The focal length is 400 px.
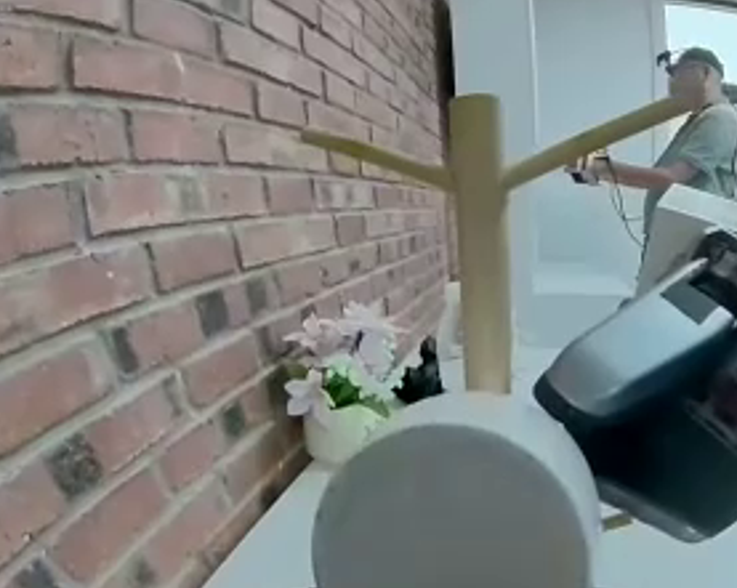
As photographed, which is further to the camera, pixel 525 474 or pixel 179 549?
pixel 179 549

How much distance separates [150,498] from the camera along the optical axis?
1.037 feet

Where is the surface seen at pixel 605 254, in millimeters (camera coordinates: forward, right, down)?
(2185, 1386, -301)

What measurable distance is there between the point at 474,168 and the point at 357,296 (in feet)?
2.019

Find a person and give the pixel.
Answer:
(695, 147)

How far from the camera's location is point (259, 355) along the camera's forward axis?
0.490m

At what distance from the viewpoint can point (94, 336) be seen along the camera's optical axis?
302 mm

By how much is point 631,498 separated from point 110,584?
381mm

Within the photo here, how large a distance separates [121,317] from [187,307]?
2.97 inches

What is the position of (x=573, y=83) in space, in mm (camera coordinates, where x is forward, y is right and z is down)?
(2224, 1154, -1344)

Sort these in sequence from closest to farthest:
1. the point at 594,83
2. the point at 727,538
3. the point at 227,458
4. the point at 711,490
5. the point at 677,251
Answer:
the point at 711,490 < the point at 677,251 < the point at 727,538 < the point at 227,458 < the point at 594,83

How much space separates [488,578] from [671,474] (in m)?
0.127

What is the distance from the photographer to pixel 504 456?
0.213 feet

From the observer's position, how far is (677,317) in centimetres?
11.7

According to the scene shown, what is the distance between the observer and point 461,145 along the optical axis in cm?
14.4

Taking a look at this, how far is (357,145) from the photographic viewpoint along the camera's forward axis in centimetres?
16.4

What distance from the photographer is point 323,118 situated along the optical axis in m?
0.664

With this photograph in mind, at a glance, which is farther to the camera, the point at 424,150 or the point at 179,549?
the point at 424,150
